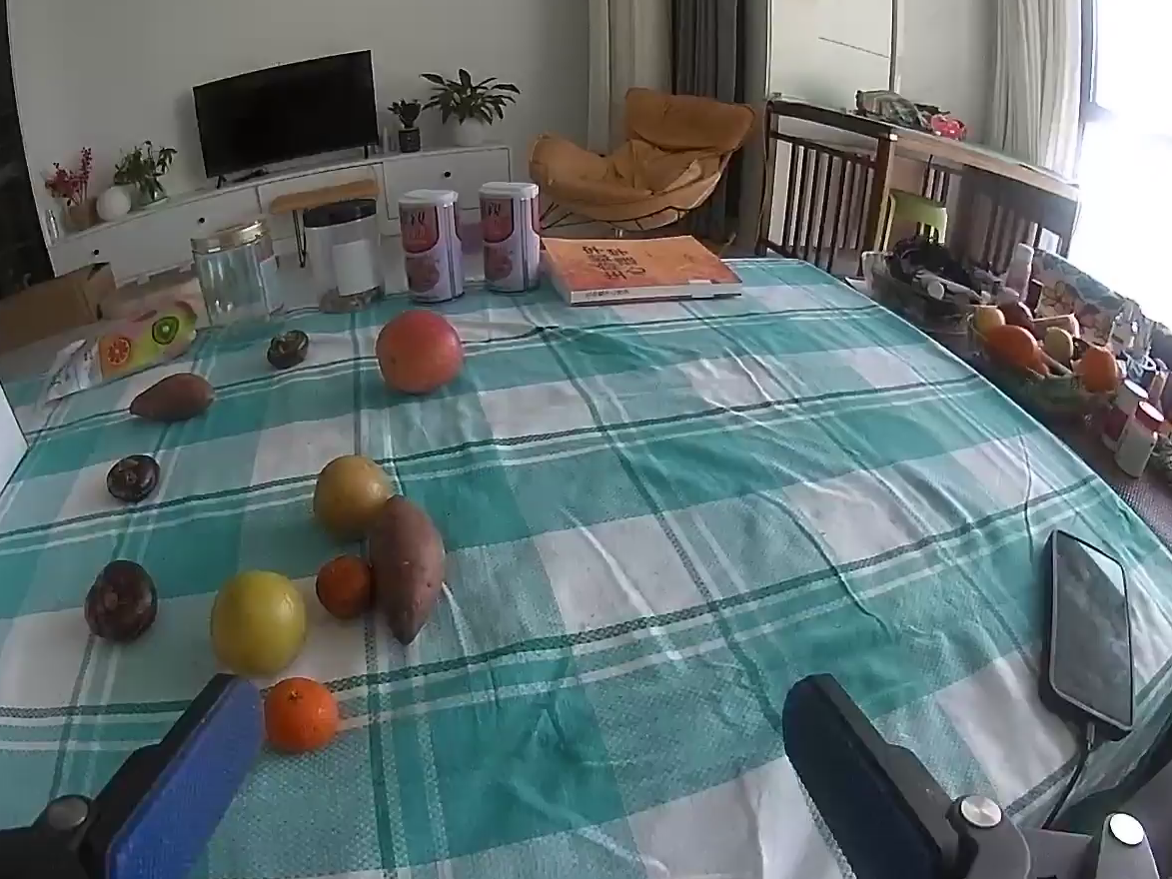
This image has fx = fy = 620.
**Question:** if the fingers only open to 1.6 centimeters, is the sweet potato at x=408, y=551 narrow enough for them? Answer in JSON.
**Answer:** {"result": false}

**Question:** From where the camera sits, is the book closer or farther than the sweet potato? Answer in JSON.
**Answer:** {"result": "farther"}

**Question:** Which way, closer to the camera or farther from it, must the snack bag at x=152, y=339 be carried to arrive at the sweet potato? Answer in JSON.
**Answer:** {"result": "closer"}

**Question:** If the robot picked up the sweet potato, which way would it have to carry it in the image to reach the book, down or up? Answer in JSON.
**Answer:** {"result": "up"}

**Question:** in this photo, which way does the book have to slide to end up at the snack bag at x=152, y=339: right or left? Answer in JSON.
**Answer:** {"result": "left"}

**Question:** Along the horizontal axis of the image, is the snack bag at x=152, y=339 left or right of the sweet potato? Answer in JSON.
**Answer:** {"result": "left"}

